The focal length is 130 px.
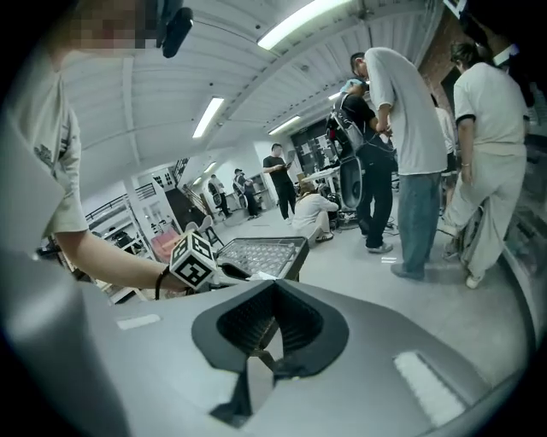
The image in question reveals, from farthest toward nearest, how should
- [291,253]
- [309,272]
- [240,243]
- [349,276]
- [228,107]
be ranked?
[228,107] → [309,272] → [349,276] → [240,243] → [291,253]

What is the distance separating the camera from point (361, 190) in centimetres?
96.7

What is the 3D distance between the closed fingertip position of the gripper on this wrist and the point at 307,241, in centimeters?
55.3

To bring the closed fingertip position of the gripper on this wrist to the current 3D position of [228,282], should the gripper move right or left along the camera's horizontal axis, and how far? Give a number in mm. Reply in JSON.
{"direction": "left", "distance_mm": 96}

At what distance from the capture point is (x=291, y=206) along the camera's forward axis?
111.57 inches

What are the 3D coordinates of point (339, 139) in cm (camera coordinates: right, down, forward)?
(58.1, -69.2, 99.4)

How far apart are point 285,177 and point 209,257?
2.580 meters

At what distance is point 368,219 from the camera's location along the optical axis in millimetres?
1182

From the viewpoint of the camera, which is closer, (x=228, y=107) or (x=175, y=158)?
(x=228, y=107)

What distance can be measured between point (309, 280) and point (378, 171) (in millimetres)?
1170

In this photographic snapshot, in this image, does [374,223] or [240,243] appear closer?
[240,243]

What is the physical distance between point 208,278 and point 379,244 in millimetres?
1461

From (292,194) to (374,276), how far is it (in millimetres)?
2160

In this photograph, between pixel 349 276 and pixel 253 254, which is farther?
pixel 349 276

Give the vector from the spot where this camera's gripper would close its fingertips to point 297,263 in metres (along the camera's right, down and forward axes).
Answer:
(0.100, 0.145, 0.417)

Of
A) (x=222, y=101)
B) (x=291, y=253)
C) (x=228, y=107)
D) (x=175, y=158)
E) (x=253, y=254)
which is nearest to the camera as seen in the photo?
(x=291, y=253)

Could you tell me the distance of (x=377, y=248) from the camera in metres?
1.082

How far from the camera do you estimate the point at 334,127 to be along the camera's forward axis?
3.114 ft

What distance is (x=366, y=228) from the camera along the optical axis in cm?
120.9

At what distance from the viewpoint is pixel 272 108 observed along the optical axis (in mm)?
3075

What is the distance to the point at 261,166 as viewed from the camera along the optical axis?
4237 mm

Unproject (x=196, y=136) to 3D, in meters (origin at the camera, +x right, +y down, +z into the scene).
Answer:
(-1.709, -1.726, 2.299)

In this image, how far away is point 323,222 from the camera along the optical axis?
5.350 feet

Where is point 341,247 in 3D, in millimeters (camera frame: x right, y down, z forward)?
(799, 370, 1439)

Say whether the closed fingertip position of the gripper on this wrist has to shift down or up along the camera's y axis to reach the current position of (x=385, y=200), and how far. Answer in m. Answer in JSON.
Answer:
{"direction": "up", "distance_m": 0.195}

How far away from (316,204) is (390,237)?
981 millimetres

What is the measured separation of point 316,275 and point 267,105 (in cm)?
395.1
